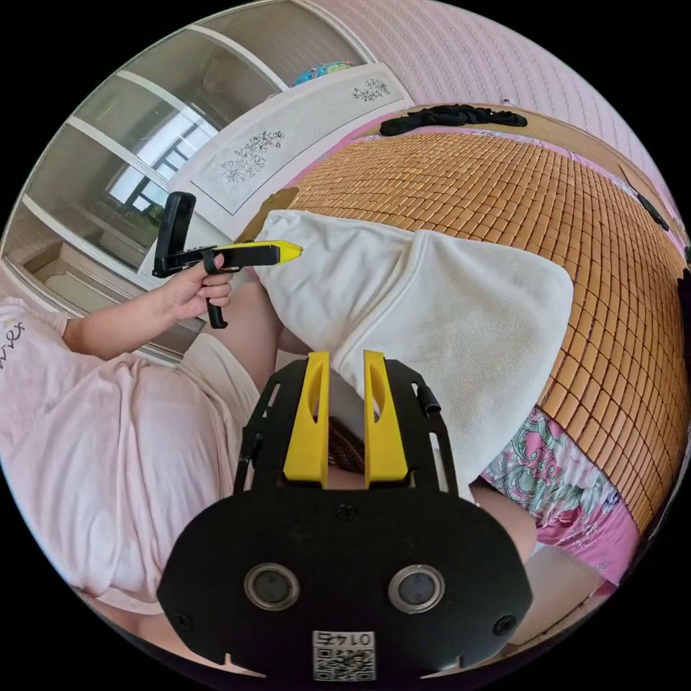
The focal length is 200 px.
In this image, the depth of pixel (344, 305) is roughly 12 inches.
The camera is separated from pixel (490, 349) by 7 inches.
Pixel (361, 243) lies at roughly 13 inches from the camera.
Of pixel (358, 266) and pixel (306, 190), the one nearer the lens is pixel (358, 266).
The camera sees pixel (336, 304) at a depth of 12 inches.
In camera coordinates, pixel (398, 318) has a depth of 10 inches.
